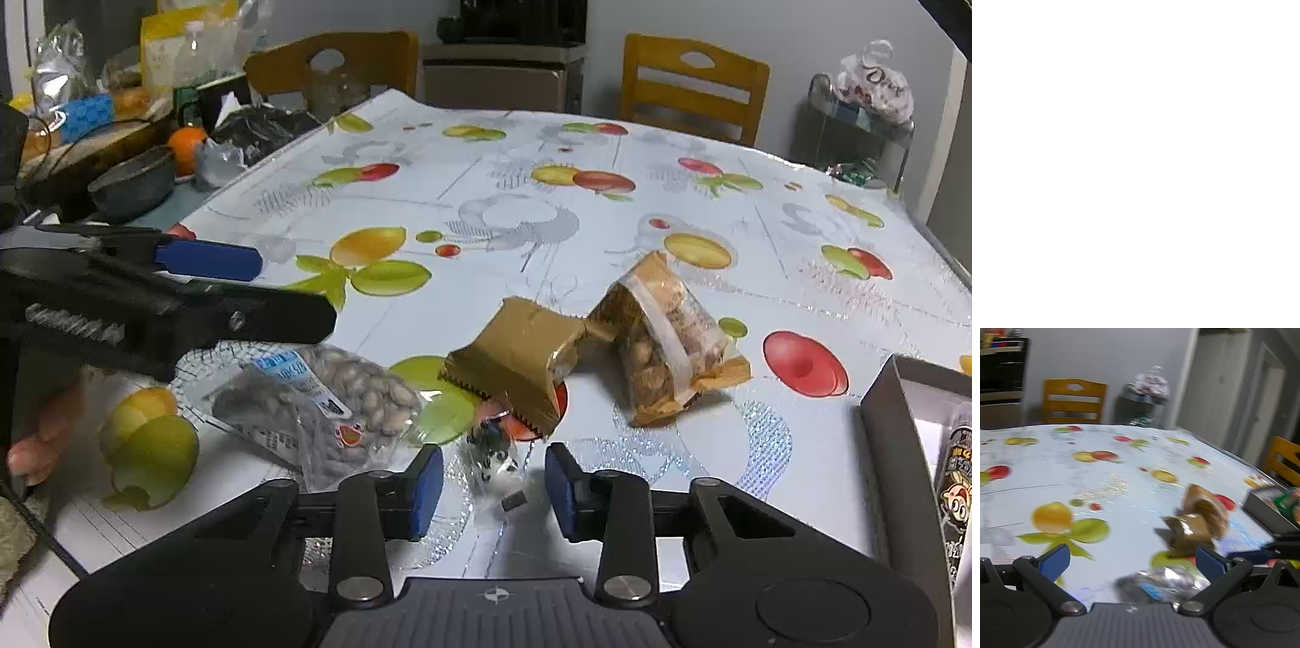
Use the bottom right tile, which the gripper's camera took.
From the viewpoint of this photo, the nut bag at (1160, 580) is 0.171 meters away.
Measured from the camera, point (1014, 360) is 0.884 meters away.
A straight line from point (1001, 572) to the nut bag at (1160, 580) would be 0.136 meters long.
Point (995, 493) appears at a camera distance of 0.243 meters.
